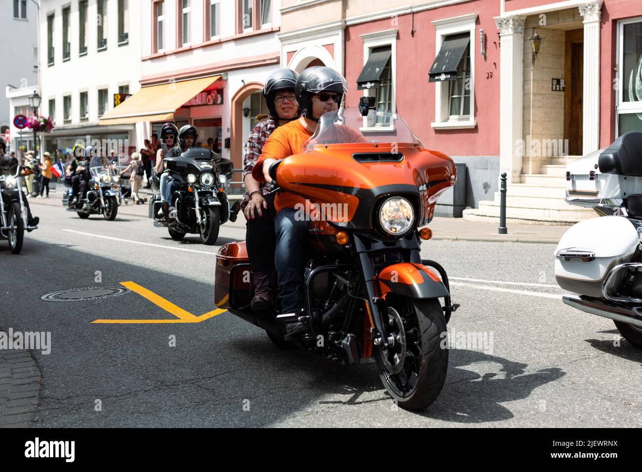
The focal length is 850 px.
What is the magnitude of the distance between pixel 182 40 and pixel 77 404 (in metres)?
30.0

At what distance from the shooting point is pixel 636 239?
546 cm

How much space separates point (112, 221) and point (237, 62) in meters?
11.5

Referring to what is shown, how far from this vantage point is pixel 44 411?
473 centimetres

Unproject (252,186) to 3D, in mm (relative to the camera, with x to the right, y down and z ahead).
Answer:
(-444, -322, 5547)

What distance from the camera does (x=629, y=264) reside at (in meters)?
5.38

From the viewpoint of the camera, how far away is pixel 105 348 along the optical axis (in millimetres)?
6270

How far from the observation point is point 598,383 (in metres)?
5.03

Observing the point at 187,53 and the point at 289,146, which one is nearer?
the point at 289,146

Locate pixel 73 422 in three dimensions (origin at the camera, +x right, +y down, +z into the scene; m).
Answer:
(-1.30, 0.98, 4.49)

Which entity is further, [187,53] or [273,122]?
[187,53]

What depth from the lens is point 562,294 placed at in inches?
323

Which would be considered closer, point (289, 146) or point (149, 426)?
point (149, 426)

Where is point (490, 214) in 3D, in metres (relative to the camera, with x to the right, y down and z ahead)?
(3.58, -0.45, 18.06)

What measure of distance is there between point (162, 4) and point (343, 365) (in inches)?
1226

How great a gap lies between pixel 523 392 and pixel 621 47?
13.9m

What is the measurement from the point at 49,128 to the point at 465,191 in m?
26.0

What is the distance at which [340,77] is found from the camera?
5.32m

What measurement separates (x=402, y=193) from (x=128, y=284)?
5.61m

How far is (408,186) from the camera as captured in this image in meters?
4.49

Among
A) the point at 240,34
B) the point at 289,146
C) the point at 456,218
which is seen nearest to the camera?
the point at 289,146

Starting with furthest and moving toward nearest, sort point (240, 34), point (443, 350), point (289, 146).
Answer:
point (240, 34), point (289, 146), point (443, 350)

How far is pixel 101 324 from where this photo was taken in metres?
7.19
